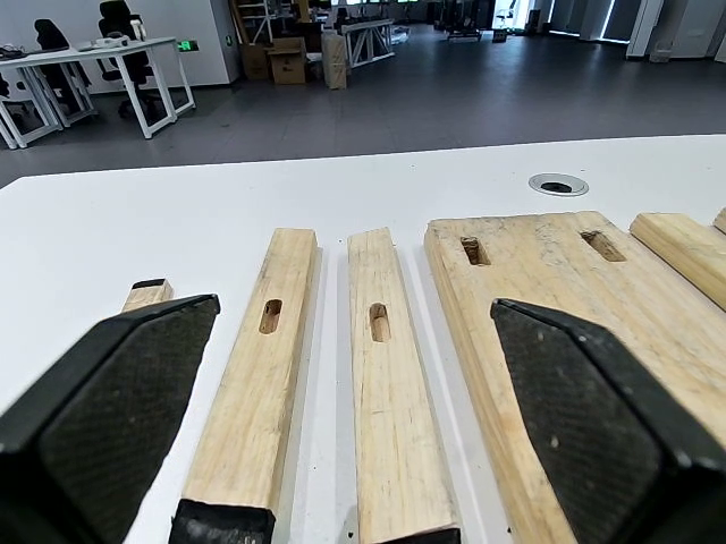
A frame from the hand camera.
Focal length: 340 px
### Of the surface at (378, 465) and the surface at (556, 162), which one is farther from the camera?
The surface at (556, 162).

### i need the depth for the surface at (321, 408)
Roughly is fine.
18 centimetres.

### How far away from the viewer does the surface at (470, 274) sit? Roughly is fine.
22 centimetres.

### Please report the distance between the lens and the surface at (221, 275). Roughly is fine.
28 centimetres.

